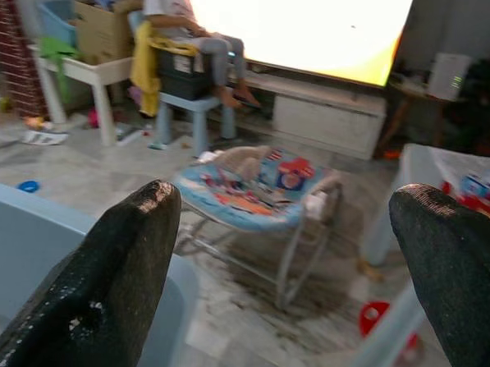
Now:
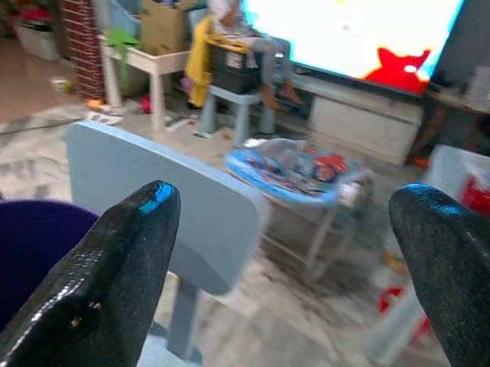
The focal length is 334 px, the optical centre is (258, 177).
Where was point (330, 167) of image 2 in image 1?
[296, 173]
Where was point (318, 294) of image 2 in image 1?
[293, 317]
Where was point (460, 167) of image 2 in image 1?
[431, 166]
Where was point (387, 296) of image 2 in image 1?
[368, 311]
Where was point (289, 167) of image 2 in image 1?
[251, 177]
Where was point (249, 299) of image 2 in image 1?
[217, 334]
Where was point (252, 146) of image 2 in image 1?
[206, 161]
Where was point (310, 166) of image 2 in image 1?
[275, 173]
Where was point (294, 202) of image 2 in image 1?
[254, 227]
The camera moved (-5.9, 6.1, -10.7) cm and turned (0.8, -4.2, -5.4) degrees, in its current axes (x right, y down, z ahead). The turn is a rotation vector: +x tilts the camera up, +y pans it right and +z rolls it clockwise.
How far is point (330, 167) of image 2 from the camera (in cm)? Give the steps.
Match in image 1: (296, 173)
Lens distortion: small
Without the rotation = (296, 173) rotated by (-0.8, 4.2, 5.4) degrees = (321, 182)
Shift in y = 182 − 167 = 15 px
Pixels from centre = 182 − 177 = 5 px
Depth = (focal length × move down − pixels from centre × move ahead) ÷ shift = (334 × 6.1 − 5 × (-10.7)) ÷ 15 = (2037.4 − (-53.5)) ÷ 15 = 2090.9 ÷ 15 = 139.4 cm
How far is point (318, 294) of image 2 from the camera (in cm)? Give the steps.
Match in image 1: (293, 317)
Lens distortion: small
Without the rotation = (293, 317) rotated by (-0.8, 4.2, 5.4) degrees = (304, 328)
Shift in y = 328 − 294 = 34 px
Pixels from centre = 328 − 177 = 151 px
Depth = (focal length × move down − pixels from centre × move ahead) ÷ shift = (334 × 6.1 − 151 × (-10.7)) ÷ 34 = (2037.4 − (-1615.7)) ÷ 34 = 3653.1 ÷ 34 = 107.4 cm
